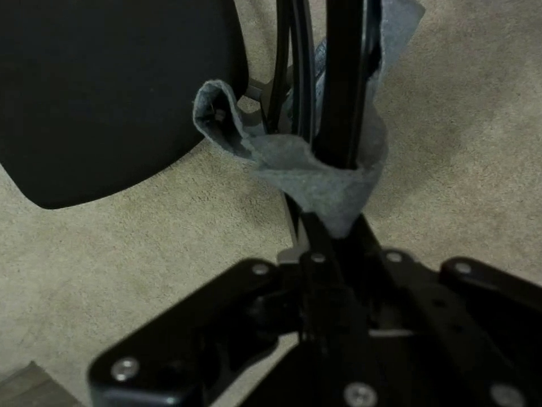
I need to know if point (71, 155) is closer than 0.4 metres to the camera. no
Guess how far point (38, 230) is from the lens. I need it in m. 1.29 metres
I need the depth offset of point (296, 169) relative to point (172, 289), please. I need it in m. -1.16 metres
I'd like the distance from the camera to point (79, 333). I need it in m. 1.47 metres
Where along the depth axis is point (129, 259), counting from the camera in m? 1.31 metres
